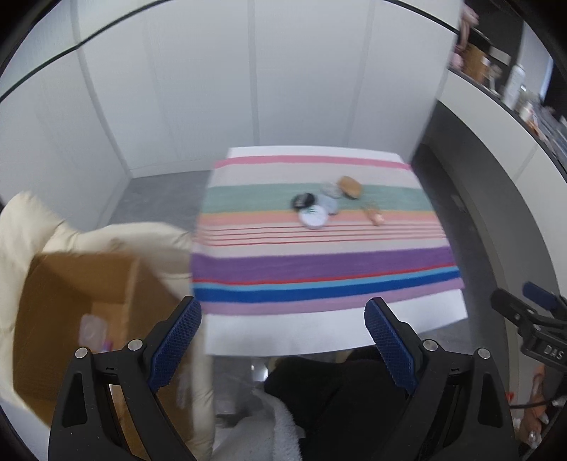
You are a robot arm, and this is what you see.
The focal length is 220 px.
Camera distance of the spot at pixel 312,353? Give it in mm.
324 millimetres.
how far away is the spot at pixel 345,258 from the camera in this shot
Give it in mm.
417 millimetres.
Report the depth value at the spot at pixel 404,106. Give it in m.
0.820 metres.
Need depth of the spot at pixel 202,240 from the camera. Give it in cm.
42.0 centimetres.
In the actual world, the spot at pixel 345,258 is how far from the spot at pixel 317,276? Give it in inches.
2.8 inches.
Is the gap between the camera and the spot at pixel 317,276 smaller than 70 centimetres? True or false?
True.
